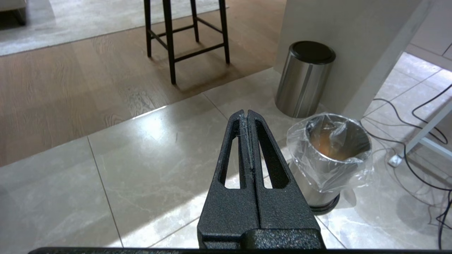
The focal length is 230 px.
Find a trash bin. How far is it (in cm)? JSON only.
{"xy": [311, 56], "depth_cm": 97.6}
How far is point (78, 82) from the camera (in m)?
1.361
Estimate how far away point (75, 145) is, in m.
1.019
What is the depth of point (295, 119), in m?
1.176
